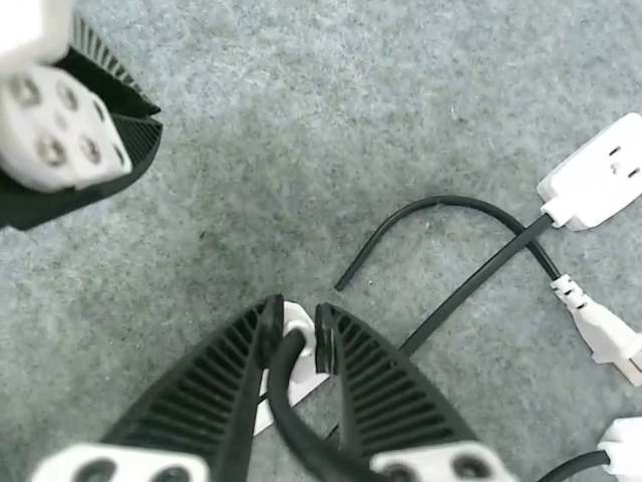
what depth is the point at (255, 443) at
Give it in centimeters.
About 16.9 cm
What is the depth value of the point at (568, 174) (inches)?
About 7.5 in
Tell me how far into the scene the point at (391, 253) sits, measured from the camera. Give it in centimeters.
About 19.2 cm
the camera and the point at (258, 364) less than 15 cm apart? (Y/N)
Y
